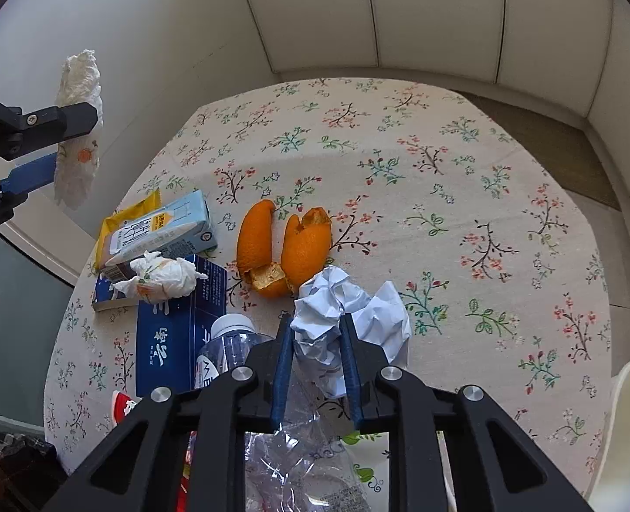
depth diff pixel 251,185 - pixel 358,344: 16.6 centimetres
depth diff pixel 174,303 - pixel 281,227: -6.4 centimetres
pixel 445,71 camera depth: 64.2 centimetres
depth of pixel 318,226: 20.1 centimetres
